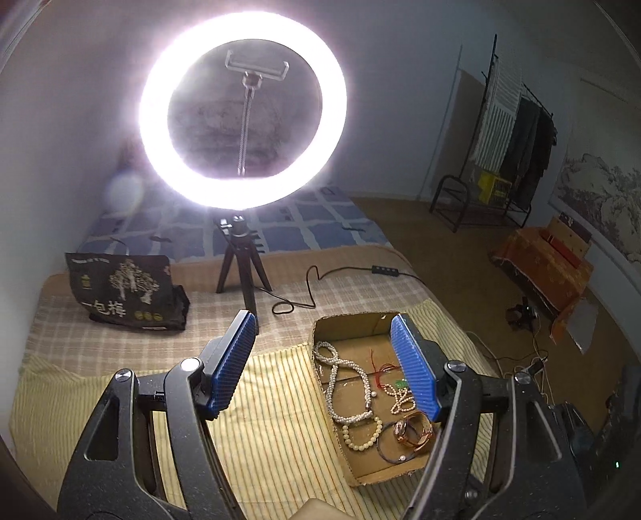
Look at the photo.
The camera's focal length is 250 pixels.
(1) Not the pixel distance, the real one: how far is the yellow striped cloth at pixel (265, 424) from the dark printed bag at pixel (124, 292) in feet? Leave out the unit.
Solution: 1
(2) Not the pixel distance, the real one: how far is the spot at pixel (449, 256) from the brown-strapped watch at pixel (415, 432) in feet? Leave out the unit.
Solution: 5
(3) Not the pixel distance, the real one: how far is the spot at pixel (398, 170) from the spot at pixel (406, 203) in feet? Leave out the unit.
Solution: 1
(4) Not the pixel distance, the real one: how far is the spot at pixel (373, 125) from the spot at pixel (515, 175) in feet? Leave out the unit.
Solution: 5
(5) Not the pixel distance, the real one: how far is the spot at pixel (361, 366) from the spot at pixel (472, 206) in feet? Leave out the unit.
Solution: 9
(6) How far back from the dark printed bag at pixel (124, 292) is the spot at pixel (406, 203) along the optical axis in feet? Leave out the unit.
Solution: 6
